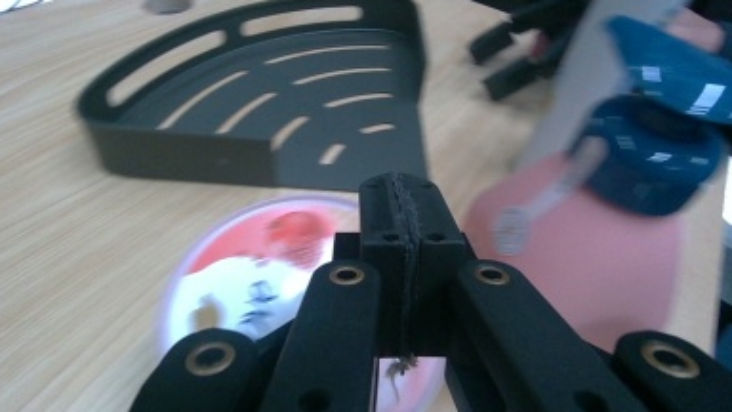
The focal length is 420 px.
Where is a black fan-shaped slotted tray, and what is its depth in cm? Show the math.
Pixel: (284, 111)
Edge pixels: (84, 92), (418, 92)
Apparent size = 418 - 84 = 334 px
True size ≈ 24.1 cm
Distance from the camera = focal length * true size / apparent size = 420 * 24.1 / 334 = 30.3 cm
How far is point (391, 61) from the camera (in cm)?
38.1
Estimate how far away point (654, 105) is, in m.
0.112
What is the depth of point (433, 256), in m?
0.079
